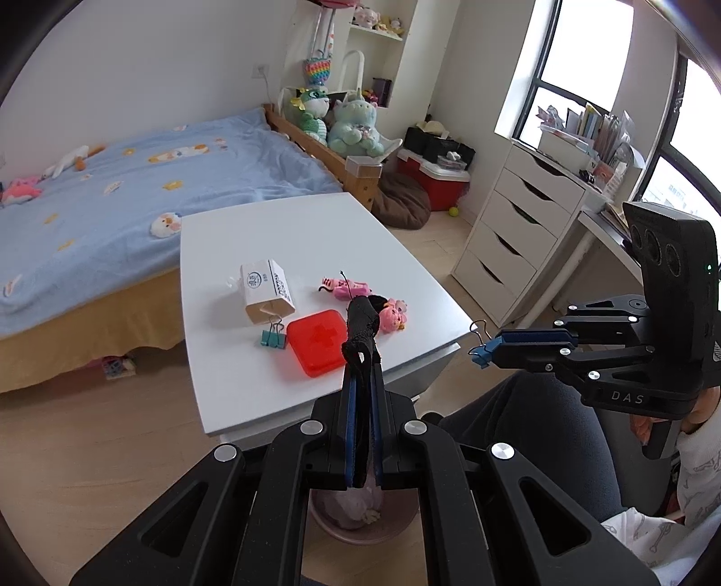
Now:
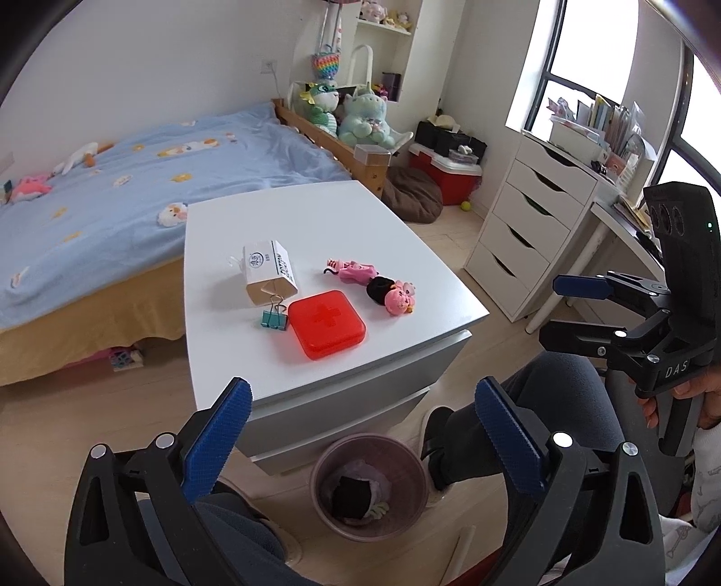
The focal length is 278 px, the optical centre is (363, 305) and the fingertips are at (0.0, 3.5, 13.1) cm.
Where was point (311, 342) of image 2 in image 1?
[310, 361]
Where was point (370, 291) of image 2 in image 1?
[364, 309]
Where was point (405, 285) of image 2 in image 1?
[398, 303]
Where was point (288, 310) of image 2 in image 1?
[286, 329]
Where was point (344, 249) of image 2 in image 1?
[336, 263]
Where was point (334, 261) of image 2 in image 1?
[329, 280]
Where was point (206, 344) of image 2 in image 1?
[208, 363]
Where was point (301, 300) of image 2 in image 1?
[299, 320]
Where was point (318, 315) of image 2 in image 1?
[316, 335]
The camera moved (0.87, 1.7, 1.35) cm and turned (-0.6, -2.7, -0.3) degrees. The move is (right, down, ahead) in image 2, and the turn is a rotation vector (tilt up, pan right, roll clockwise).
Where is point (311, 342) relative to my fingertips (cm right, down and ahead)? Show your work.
In image 1: (310, 361)
Lens distortion: too large to triangulate
Estimated depth: about 24.1 cm
Right of the camera = (x - centre x) * depth / focal length = (311 - 363) * 24.1 / 278 = -4.5 cm
Down from the camera = (y - centre y) * depth / focal length = (342 - 305) * 24.1 / 278 = 3.2 cm
From the fingertips = (right, down, depth) - fingertips = (-4.5, 3.2, 24.1) - (0.0, 3.5, 13.1) = (-4.5, -0.3, 11.0) cm
Between the fingers? no
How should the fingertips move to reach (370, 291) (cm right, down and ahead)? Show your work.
In image 1: (364, 309)
Lens distortion: small
Corrected for the turn = (364, 309) rotated by (0.6, 2.7, 0.3) degrees = (377, 306)
Shift in y = 306 - 291 = 15 px
Pixels from centre = 306 - 305 = 1 px
Depth = (focal length * move down - pixels from centre * move ahead) / shift = (278 * 1.7 - 1 * 1.35) / 15 = (472.6 - 1.35) / 15 = 471.25 / 15 = 31.4 cm
Right of the camera = (x - centre x) * depth / focal length = (370 - 363) * 31.4 / 278 = 0.8 cm
Down from the camera = (y - centre y) * depth / focal length = (291 - 305) * 31.4 / 278 = -1.6 cm
From the fingertips = (right, down, depth) - fingertips = (0.8, -1.6, 31.4) - (0.0, 3.5, 13.1) = (0.8, -5.1, 18.3) cm
Between the fingers? no
